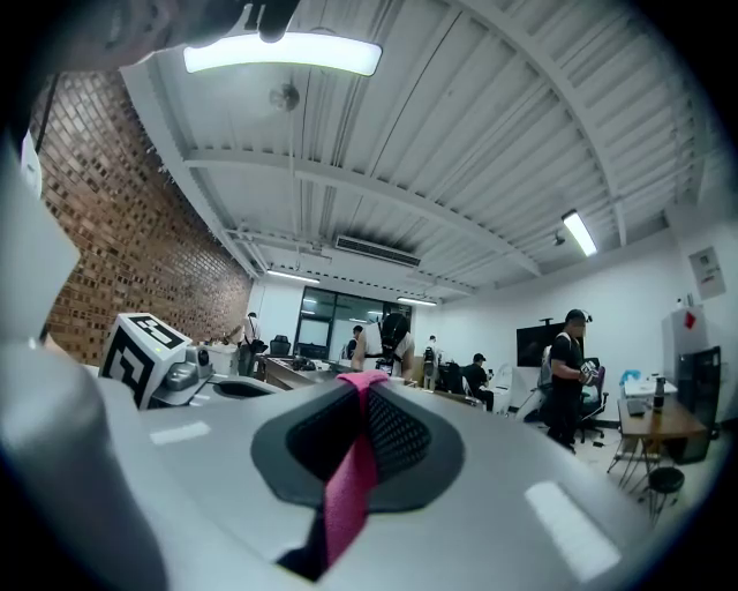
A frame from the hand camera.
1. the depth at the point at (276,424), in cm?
5.3 cm.
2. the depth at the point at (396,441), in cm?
7.2 cm.
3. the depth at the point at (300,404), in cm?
6.8 cm.
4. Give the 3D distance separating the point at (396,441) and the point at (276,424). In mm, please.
60 mm.
